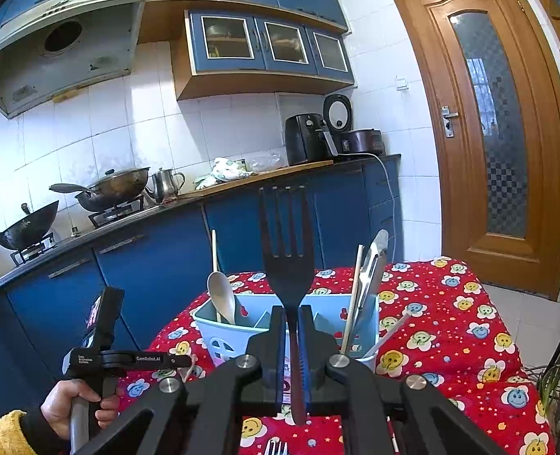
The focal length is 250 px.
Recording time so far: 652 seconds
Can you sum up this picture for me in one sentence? A gripper holds a black slotted utensil over a table in a kitchen, with a container of utensils behind it.
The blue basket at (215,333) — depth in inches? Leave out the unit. 9.3
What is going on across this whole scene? This is a kitchen with blue cabinets, pans on the stove burners and a wooden door on the right. In front, a table with a bright cloth holds a light blue basket of kitchen utensils. A black gripper grasps a dark slotted utensil, while a hand on the left holds another black device.
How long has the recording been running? The recording has been running for 652 seconds.
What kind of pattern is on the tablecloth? Smiling flower faces and small dots on red
